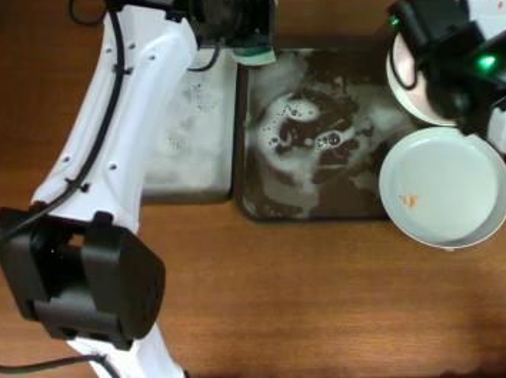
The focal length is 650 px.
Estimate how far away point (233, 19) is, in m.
0.67
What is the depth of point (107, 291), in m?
0.46
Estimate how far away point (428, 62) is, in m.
0.60
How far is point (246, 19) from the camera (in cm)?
70.7
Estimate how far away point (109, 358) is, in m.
0.54
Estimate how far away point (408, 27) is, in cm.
59.8
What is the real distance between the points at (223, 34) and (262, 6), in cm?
5.8
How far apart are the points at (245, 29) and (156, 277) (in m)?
0.30
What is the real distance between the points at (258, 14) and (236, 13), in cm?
3.9
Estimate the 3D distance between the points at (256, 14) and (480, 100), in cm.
30.0
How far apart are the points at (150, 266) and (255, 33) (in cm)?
30.2
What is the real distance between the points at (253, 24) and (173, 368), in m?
0.37
